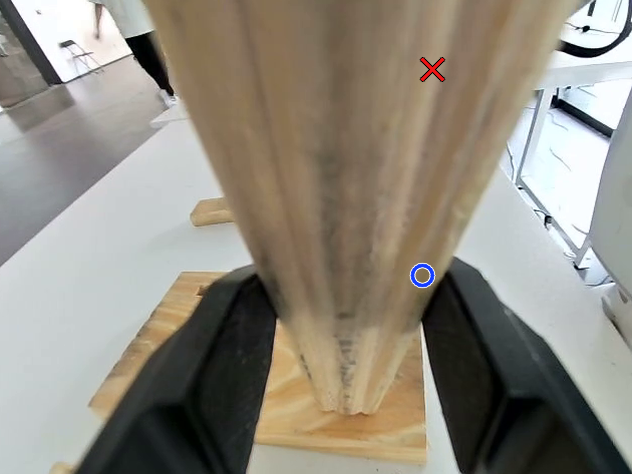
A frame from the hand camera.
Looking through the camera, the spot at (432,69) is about four centimetres away.
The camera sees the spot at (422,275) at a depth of seven centimetres.
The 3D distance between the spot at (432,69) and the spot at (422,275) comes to four centimetres.
